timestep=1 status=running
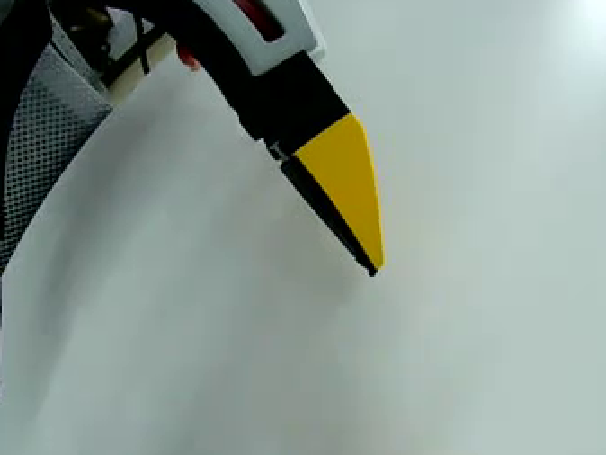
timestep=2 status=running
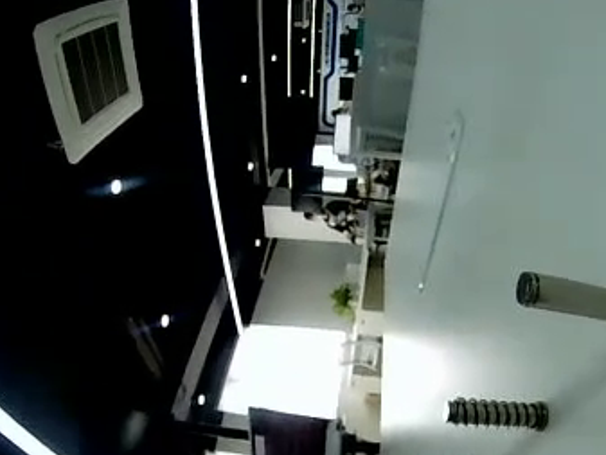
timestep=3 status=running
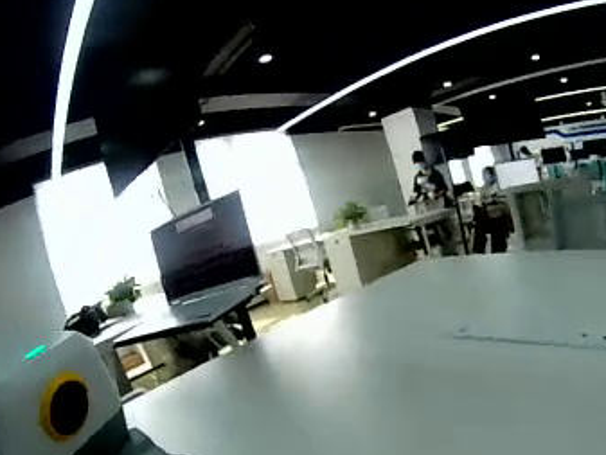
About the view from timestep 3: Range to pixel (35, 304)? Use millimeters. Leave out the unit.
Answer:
3430
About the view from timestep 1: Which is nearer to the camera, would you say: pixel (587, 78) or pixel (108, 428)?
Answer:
pixel (108, 428)
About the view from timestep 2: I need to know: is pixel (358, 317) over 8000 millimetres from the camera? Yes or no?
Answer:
No
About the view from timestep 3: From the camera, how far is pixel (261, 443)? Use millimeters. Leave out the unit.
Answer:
386
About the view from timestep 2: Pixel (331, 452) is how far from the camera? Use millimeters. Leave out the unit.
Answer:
892
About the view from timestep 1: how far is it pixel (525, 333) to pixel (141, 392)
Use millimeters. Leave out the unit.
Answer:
163
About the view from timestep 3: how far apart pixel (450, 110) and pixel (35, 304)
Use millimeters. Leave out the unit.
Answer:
6328
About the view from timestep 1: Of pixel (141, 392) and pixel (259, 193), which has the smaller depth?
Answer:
pixel (141, 392)
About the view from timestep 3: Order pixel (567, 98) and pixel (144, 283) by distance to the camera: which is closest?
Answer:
pixel (144, 283)
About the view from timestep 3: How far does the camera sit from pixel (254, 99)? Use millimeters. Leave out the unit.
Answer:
4428
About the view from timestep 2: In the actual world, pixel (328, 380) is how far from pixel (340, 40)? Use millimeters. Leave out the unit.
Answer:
5072
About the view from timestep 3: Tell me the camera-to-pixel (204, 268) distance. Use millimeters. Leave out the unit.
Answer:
1026
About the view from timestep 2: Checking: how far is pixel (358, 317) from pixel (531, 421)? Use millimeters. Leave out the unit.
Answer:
3938
